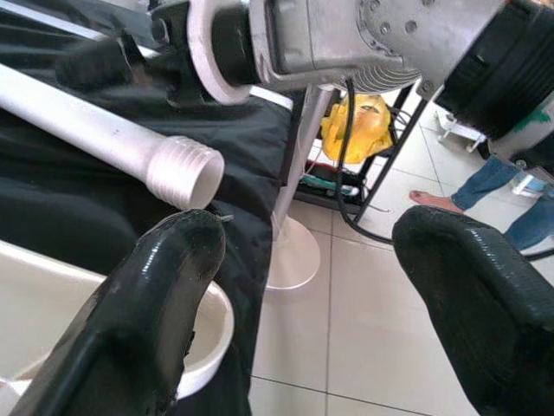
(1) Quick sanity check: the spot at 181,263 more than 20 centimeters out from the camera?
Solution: no
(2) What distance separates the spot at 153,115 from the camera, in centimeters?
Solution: approximately 29.4 centimeters
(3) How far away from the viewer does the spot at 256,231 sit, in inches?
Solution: approximately 10.4 inches
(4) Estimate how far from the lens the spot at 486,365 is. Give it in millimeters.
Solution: approximately 64 millimeters
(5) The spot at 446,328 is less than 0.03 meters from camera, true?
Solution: no
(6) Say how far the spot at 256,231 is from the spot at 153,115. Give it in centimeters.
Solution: approximately 13.8 centimeters
